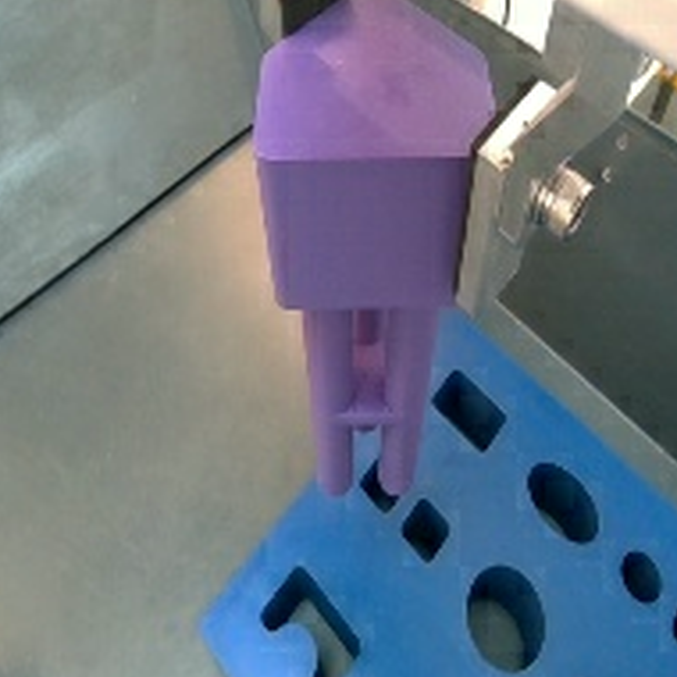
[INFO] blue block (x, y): (x=522, y=621)
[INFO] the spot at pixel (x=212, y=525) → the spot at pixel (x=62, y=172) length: 26.2 cm
